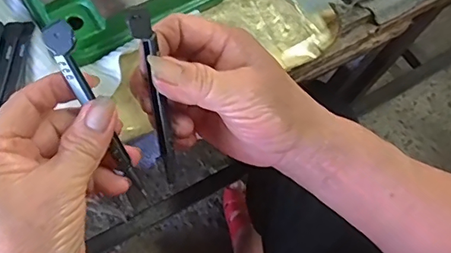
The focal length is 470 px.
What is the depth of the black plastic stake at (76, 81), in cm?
25.3
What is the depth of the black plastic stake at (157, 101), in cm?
25.8
